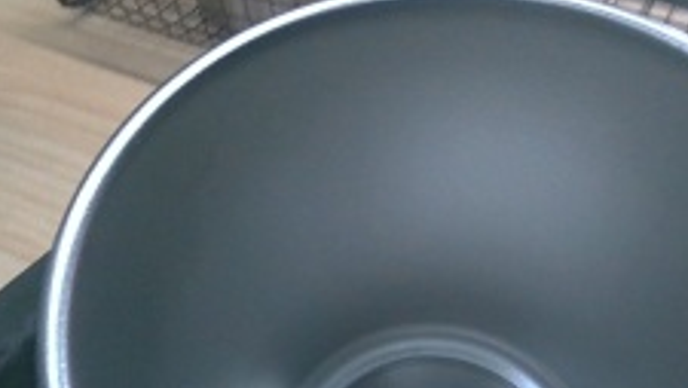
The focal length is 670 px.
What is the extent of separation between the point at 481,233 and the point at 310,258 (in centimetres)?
2.6

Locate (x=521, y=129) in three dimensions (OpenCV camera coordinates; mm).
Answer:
(25, -9, 91)

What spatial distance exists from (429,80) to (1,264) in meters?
0.218

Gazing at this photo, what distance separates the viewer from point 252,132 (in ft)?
0.284

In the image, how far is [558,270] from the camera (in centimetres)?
9.8

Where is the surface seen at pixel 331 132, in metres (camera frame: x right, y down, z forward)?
(-0.001, -0.008, 0.092)

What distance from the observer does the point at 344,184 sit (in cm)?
9.6

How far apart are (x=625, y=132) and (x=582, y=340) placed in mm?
33

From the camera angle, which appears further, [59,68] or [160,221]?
[59,68]

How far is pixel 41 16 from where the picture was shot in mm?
372

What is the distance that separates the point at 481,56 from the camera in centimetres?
8.8

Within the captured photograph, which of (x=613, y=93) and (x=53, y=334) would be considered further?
(x=613, y=93)

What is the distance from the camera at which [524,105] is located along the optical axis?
90 mm

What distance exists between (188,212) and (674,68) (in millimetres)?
62

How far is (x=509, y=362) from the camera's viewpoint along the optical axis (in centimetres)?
10.9

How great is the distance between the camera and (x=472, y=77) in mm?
89

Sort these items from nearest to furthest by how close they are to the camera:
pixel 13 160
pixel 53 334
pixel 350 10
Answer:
1. pixel 53 334
2. pixel 350 10
3. pixel 13 160

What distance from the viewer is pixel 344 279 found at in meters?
0.103

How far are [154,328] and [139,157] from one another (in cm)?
2.0

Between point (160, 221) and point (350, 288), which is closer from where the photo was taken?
point (160, 221)

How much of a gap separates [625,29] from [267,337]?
6.5 cm

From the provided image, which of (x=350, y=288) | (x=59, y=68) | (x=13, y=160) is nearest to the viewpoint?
(x=350, y=288)

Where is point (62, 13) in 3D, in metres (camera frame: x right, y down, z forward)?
(-0.151, -0.097, 0.371)
